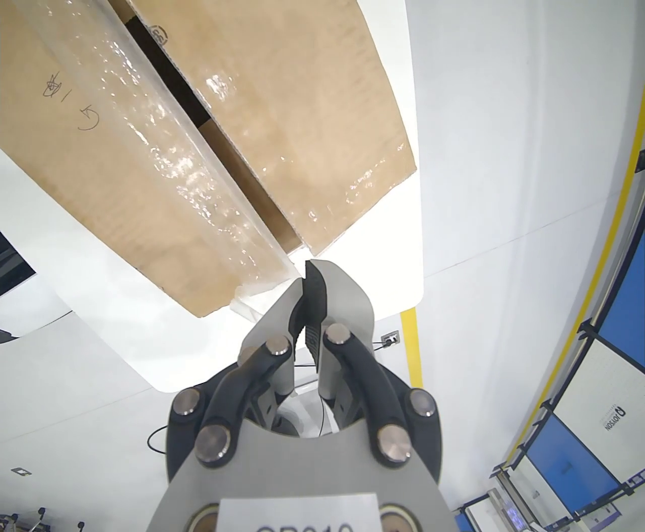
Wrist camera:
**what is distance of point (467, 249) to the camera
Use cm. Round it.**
approx. 128 cm

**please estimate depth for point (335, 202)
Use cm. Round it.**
approx. 18 cm

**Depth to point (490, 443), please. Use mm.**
approx. 3013 mm

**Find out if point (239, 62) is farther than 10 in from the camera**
no

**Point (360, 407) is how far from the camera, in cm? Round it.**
approx. 7 cm

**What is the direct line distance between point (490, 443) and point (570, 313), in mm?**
approx. 2268 mm

